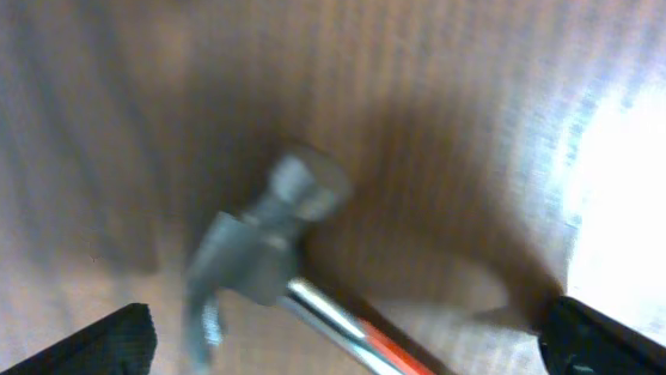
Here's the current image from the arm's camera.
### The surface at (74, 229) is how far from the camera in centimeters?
11.3

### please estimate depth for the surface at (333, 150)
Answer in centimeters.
9.2

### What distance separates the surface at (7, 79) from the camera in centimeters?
10.0

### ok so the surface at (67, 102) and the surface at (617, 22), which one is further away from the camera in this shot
surface at (67, 102)

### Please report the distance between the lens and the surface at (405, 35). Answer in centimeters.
8.1

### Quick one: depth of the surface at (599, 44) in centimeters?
7.6

